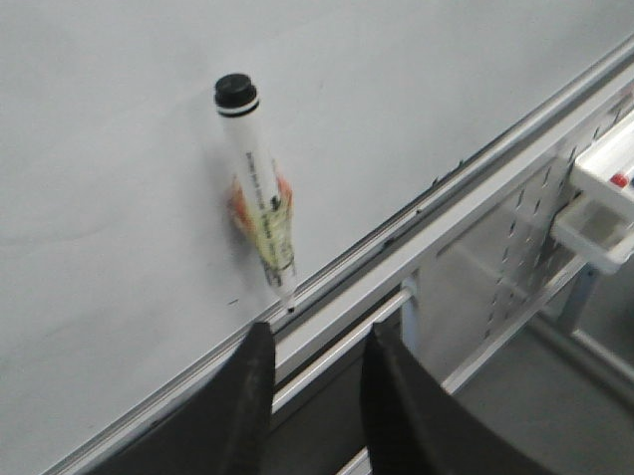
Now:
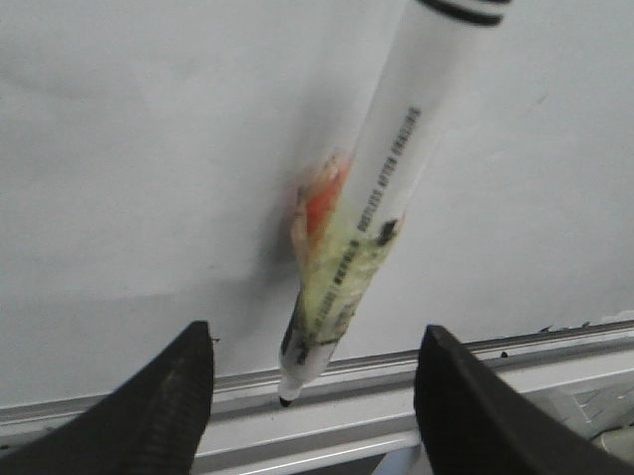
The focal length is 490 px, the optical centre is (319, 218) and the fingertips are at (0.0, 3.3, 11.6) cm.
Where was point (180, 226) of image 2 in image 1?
[184, 252]
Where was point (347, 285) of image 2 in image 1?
[274, 236]
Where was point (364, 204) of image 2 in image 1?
[255, 198]
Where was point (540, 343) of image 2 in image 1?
[438, 190]
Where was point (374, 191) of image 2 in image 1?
[256, 191]
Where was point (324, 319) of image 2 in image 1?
[275, 257]
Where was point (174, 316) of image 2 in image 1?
[205, 301]
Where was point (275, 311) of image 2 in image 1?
[256, 268]
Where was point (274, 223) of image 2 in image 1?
[227, 224]
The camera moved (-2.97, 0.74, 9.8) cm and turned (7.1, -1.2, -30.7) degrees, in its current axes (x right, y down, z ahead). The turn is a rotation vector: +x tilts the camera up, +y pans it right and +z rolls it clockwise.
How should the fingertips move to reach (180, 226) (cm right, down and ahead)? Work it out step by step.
Match in image 1: (184, 252)
Lens distortion: small
Without the rotation = (184, 252) rotated by (-7.1, 1.2, 30.7) degrees = (179, 239)
Shift in y = 239 - 226 = 13 px
Pixels from centre = 239 - 218 = 21 px
Depth = (focal length * move down - pixels from centre * move ahead) / shift = (490 * 0.74 - 21 * 9.8) / 13 = (362.6 - 205.8) / 13 = 156.8 / 13 = 12.1 cm
Right of the camera = (x - centre x) * depth / focal length = (180 - 319) * 12.1 / 490 = -3.4 cm
Down from the camera = (y - centre y) * depth / focal length = (226 - 218) * 12.1 / 490 = 0.2 cm
Offset = (right, down, depth) - fingertips = (-3.4, 0.2, 12.1) - (0.0, 3.3, 11.6) = (-3.4, -3.1, 0.5) cm
Would closing now pinch that exact spot? no
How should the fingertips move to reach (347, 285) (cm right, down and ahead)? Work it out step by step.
Match in image 1: (274, 236)
Lens distortion: small
Without the rotation = (274, 236) rotated by (-7.1, 1.2, 30.7) degrees = (265, 271)
Shift in x = 265 - 347 = -82 px
Pixels from centre = 265 - 319 = -54 px
Depth = (focal length * move right - pixels from centre * move ahead) / shift = (490 * (-2.97) - (-54) * 9.8) / (-82) = (-1455.3 - (-529.2)) / (-82) = -926.1 / (-82) = 11.3 cm
Right of the camera = (x - centre x) * depth / focal length = (347 - 319) * 11.3 / 490 = 0.6 cm
Down from the camera = (y - centre y) * depth / focal length = (285 - 218) * 11.3 / 490 = 1.5 cm
Offset = (right, down, depth) - fingertips = (0.6, 1.5, 11.3) - (0.0, 3.3, 11.6) = (0.6, -1.8, -0.3) cm
Would closing now pinch that exact spot? maybe
